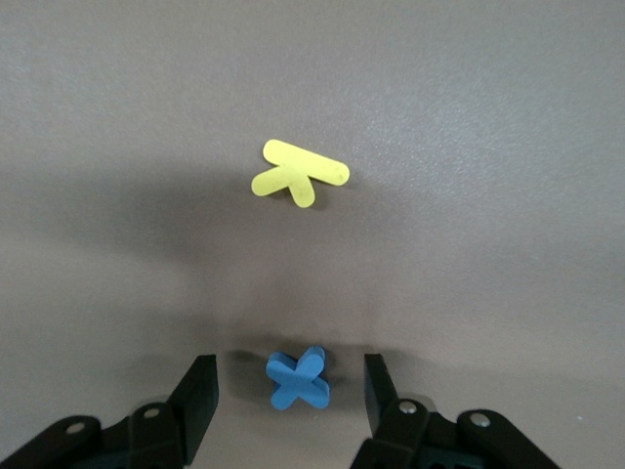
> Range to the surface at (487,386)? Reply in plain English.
The estimated depth of the surface at (487,386) from the camera is 15.9 centimetres.
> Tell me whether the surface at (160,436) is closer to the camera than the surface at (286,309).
Yes
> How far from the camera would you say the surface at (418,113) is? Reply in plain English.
Looking through the camera, the surface at (418,113) is about 14.4 centimetres away.
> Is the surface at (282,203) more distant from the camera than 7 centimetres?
Yes
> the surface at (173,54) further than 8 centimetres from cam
Yes
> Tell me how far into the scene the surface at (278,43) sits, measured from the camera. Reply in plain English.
The image puts the surface at (278,43) at a depth of 14.2 centimetres.
